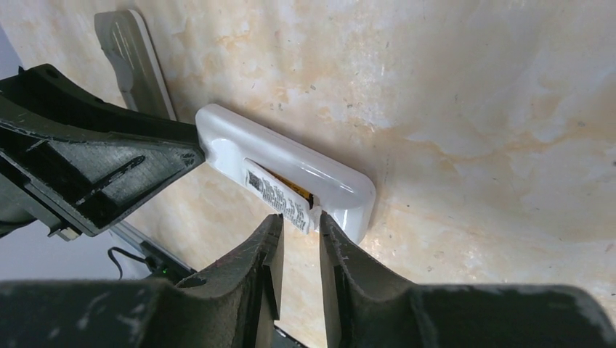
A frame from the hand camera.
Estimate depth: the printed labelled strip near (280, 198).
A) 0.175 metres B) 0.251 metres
A) 0.175 metres

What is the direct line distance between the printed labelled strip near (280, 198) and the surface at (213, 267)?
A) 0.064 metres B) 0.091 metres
B) 0.091 metres

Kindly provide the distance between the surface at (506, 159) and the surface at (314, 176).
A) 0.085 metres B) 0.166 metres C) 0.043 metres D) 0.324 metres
A) 0.085 metres

